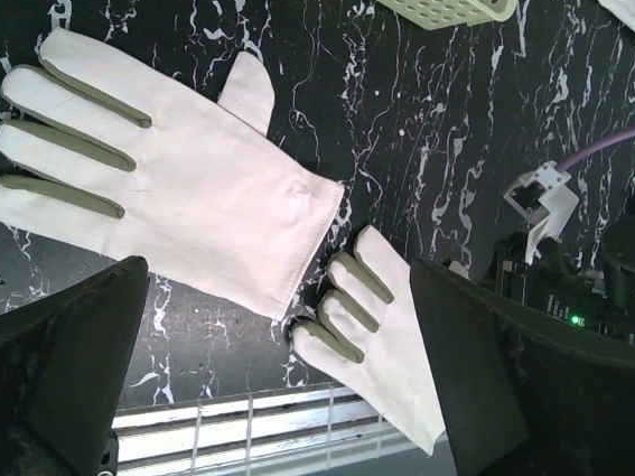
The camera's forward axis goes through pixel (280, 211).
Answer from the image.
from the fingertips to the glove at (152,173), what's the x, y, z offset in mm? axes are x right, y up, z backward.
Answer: (-94, 47, -177)
